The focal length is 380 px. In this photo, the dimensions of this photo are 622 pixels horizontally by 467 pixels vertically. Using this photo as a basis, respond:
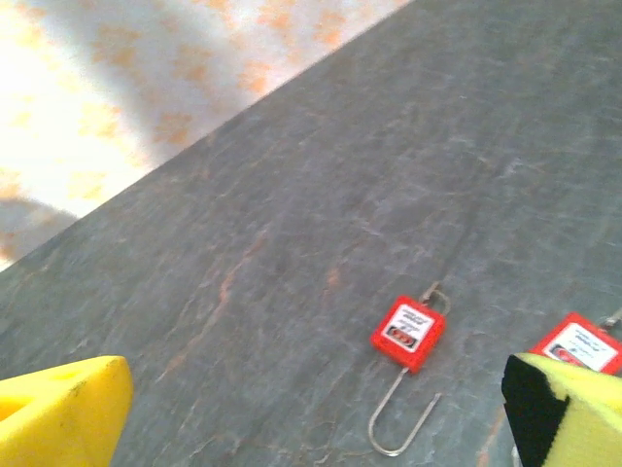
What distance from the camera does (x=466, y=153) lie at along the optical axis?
0.398m

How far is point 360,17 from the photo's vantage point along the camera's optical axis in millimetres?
610

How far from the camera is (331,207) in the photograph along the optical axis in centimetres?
41.0

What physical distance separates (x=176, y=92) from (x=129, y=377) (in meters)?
0.504

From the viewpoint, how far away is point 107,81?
1.553 feet

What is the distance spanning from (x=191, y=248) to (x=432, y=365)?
11.22 inches

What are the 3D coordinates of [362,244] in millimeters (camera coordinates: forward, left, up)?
(369, -54, -10)

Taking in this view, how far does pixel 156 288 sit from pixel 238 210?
4.95 inches

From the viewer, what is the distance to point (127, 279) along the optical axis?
44.0 cm

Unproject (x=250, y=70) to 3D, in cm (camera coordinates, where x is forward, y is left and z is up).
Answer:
(56.3, 8.3, 24.2)

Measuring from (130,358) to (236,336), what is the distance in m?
0.114

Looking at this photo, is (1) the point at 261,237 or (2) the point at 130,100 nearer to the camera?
(1) the point at 261,237

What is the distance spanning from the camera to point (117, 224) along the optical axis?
1.675ft

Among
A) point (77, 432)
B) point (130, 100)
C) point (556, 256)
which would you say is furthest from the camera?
point (130, 100)

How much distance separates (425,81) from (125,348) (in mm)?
472

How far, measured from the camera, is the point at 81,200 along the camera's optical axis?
1.755ft

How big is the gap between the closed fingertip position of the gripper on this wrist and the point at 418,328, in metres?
0.209

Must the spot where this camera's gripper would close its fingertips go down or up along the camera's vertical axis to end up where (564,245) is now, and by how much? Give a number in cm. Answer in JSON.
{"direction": "up", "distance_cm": 2.6}

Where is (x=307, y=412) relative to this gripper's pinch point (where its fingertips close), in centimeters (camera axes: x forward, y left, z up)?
(19.7, 0.0, -10.1)

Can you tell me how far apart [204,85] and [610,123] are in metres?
0.483

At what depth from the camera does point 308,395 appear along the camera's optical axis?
29.8 cm

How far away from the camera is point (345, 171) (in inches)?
17.18

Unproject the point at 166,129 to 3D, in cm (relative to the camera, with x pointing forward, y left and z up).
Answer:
(54.5, 20.0, 14.9)

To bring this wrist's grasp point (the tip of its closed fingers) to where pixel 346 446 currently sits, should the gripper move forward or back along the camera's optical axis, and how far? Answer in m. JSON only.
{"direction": "forward", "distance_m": 0.175}

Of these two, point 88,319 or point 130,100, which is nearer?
point 88,319

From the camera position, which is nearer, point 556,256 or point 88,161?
point 556,256

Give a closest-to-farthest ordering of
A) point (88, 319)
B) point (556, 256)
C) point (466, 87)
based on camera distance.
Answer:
point (556, 256), point (88, 319), point (466, 87)
